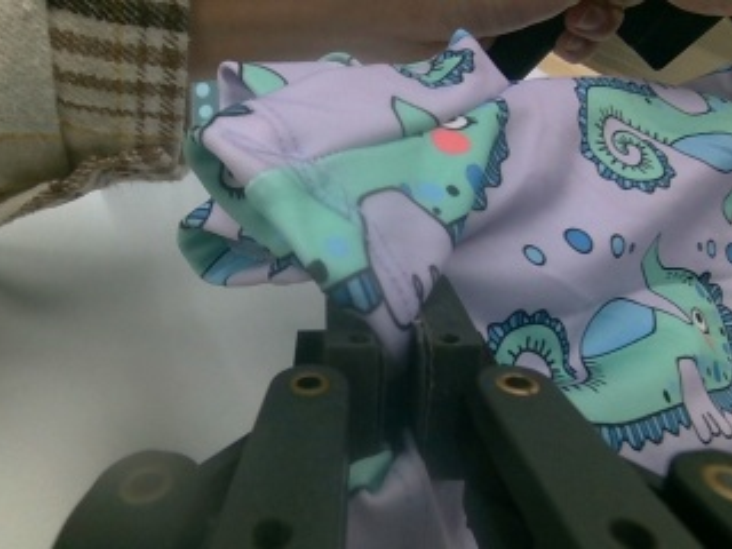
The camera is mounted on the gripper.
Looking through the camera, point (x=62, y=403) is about 22 centimetres away.
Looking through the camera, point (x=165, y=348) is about 24 centimetres away.
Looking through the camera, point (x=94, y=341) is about 24 centimetres away.
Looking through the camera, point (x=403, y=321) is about 9 centimetres away.
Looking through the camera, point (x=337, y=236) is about 9 centimetres away.
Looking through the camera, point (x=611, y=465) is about 6 centimetres away.
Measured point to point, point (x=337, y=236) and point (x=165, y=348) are 18 centimetres apart.
